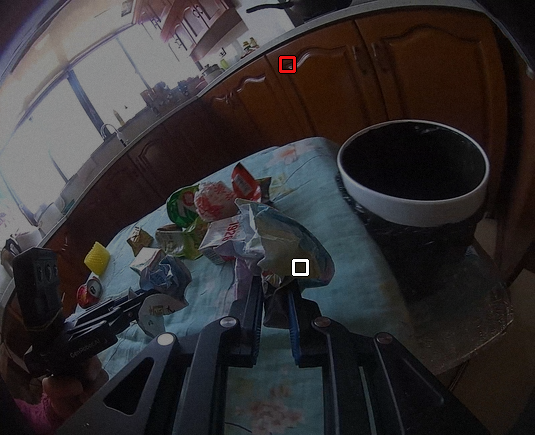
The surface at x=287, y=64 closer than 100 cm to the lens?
yes
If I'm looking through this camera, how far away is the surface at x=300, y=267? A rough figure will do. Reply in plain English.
The surface at x=300, y=267 has a depth from the camera of 10 cm.
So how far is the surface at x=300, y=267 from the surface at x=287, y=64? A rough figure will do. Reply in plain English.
Measured point to point, the surface at x=300, y=267 and the surface at x=287, y=64 are 91 cm apart.
